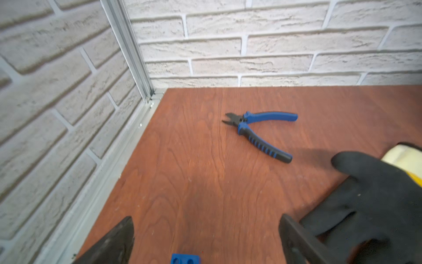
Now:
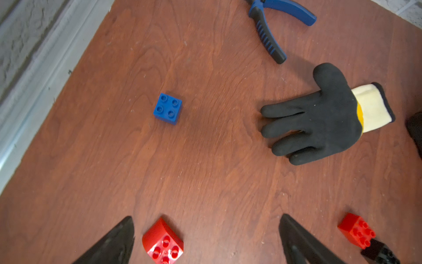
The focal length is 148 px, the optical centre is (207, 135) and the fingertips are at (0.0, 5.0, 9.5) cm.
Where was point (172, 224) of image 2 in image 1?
out of view
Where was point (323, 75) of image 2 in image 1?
[347, 165]
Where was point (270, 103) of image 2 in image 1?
[304, 212]
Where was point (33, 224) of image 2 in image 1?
out of view
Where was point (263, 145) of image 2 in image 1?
out of view
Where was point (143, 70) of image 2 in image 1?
[151, 226]
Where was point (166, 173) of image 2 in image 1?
out of view
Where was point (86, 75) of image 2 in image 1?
[89, 256]
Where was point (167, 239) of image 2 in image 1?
out of view
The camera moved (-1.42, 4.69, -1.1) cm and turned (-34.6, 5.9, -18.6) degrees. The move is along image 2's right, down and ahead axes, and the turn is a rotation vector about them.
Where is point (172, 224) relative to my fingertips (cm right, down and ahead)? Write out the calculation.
In image 1: out of view, so can't triangulate
Depth ≈ 20.8 cm
Right of the camera ≈ -5.0 cm
Down from the camera ≈ 11.7 cm
Offset = (right, down, depth) − fingertips = (-5.0, 11.7, 20.8) − (0.0, 5.0, 9.5) = (-5.0, 6.7, 11.3) cm
Between the fingers? no
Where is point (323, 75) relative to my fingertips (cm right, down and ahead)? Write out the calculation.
In image 1: (347, 165)
Lens distortion: small, but non-square pixels can throw off triangulation
Depth ≈ 20.6 cm
Right of the camera ≈ 16.2 cm
Down from the camera ≈ -7.9 cm
Offset = (right, down, depth) − fingertips = (16.2, -7.9, 20.6) − (0.0, 5.0, 9.5) = (16.2, -12.9, 11.1) cm
Between the fingers? no
